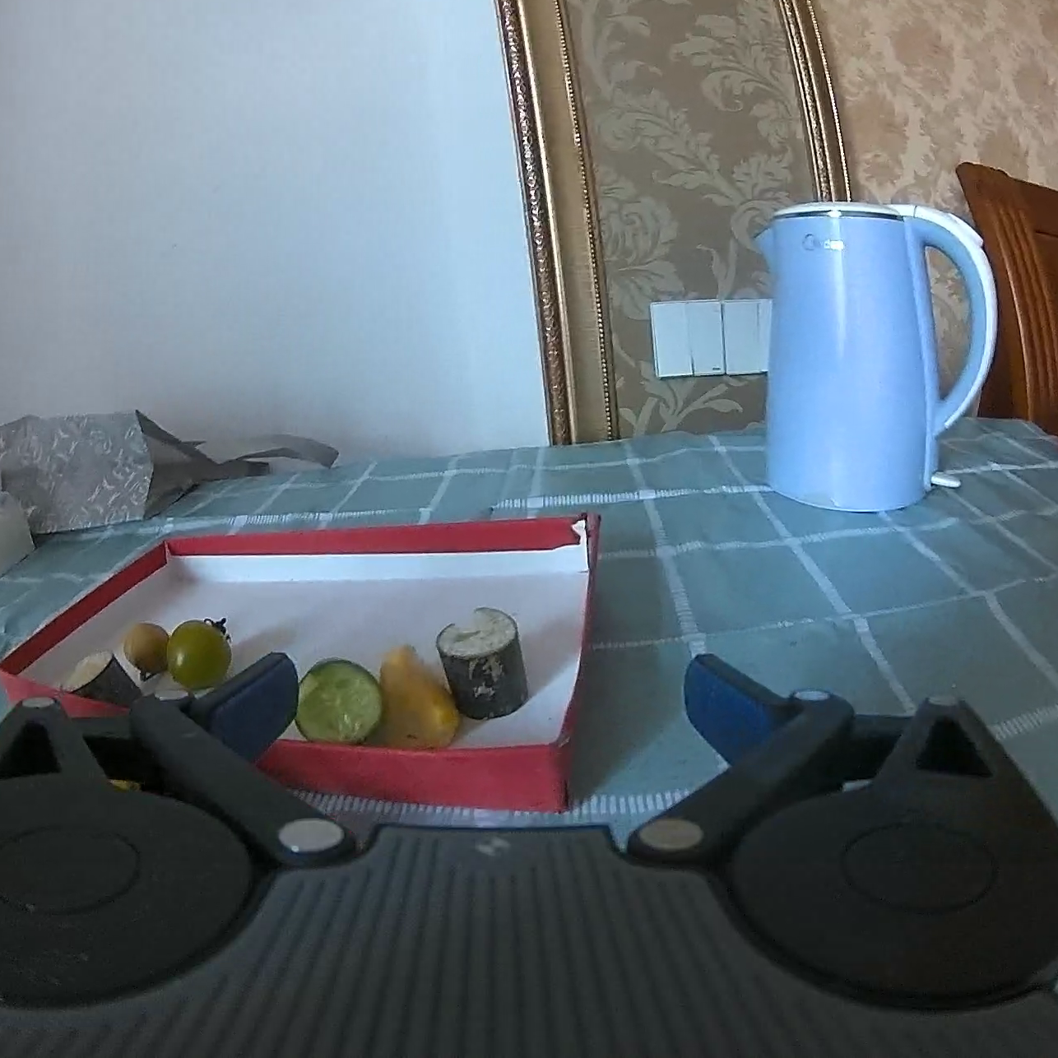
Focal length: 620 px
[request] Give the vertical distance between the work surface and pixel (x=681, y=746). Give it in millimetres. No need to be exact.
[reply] It's 0 millimeters up.
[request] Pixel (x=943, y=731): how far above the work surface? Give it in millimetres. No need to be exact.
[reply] Its height is 114 millimeters.
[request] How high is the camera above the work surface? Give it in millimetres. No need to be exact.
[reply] The camera is at 176 millimeters.
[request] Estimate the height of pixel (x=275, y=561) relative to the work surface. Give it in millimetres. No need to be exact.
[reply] It's 17 millimeters up.
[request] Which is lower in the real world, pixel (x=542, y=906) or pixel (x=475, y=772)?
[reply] It's pixel (x=475, y=772).
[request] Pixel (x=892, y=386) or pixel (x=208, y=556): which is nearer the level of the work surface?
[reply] It's pixel (x=208, y=556).
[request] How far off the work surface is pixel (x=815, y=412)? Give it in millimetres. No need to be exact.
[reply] Its height is 69 millimeters.
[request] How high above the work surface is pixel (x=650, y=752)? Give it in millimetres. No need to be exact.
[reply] It's 0 millimeters up.
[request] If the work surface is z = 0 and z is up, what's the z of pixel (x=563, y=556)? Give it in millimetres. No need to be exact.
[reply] It's 17 millimeters up.
